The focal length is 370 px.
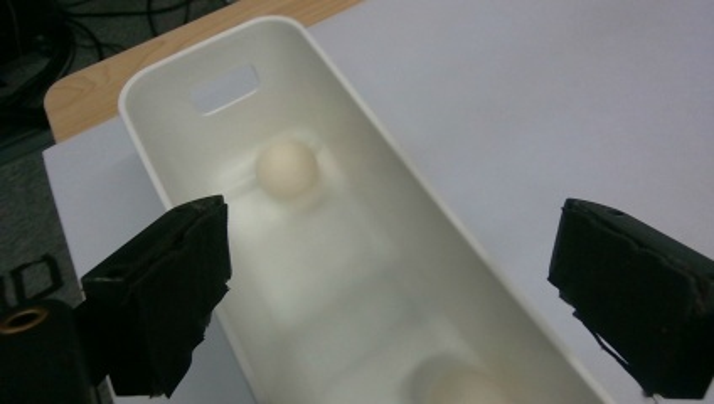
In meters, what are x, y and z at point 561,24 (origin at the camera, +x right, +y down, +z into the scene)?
(0.174, -0.152, 0.309)

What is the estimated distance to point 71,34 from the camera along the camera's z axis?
1260 millimetres

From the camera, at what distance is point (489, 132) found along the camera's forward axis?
267mm

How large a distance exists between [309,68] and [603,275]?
0.565ft

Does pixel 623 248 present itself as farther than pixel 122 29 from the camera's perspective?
No

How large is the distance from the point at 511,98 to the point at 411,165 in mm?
172

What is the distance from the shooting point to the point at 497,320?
6.05 inches

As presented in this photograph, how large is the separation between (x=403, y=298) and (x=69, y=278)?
1.045m

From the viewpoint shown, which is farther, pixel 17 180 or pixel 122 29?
pixel 122 29

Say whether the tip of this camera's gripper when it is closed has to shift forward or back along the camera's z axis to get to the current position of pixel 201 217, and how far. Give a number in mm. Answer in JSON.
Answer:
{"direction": "back", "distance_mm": 34}

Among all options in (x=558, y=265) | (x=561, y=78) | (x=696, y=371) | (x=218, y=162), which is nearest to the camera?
(x=696, y=371)

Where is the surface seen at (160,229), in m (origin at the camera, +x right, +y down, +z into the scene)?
(-0.039, 0.006, 0.073)

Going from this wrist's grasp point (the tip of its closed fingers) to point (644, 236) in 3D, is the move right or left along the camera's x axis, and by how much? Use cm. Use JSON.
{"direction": "right", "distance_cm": 4.6}

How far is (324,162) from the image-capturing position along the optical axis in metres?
0.260

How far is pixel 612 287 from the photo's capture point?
2.91 inches

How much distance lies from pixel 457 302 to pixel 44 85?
4.892 ft

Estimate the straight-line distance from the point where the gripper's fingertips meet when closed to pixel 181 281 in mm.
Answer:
62

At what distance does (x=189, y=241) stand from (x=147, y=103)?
0.150 metres

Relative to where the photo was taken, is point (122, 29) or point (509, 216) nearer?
point (509, 216)

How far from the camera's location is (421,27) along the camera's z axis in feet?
1.031

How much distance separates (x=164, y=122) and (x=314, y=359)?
0.158 meters

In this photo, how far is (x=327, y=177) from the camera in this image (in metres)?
0.256

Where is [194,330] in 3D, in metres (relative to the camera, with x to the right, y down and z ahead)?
(-0.033, 0.026, 0.075)

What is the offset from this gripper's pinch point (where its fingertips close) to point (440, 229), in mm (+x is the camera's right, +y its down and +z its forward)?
(26, 4, 44)

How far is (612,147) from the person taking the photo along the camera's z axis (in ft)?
0.847

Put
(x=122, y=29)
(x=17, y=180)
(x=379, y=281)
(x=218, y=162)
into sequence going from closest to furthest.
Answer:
(x=379, y=281)
(x=218, y=162)
(x=17, y=180)
(x=122, y=29)

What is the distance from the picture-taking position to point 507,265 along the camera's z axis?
22.6 cm
